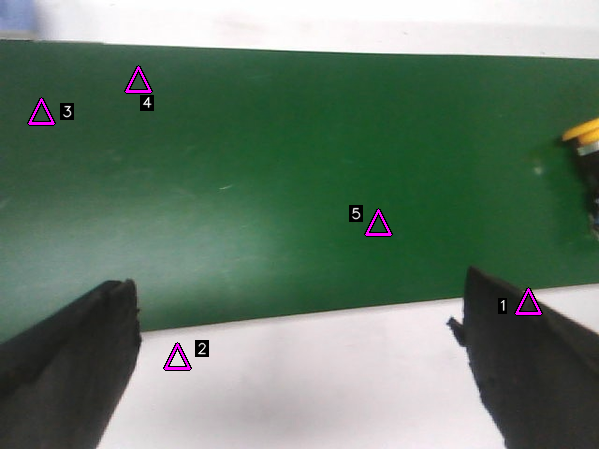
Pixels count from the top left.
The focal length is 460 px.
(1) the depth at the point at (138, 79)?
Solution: The point at (138, 79) lies at roughly 9 inches from the camera.
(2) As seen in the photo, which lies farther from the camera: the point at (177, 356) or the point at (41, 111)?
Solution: Comparing how far the point at (177, 356) and the point at (41, 111) are from the camera, the farther is the point at (177, 356).
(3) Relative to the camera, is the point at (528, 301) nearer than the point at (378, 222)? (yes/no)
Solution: Yes
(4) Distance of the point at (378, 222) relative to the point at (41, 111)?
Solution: In the real scene, the point at (41, 111) and the point at (378, 222) are separated by 7 inches, point to point.
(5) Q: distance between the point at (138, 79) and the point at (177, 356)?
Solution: Straight-line distance, the point at (138, 79) to the point at (177, 356): 6 inches.
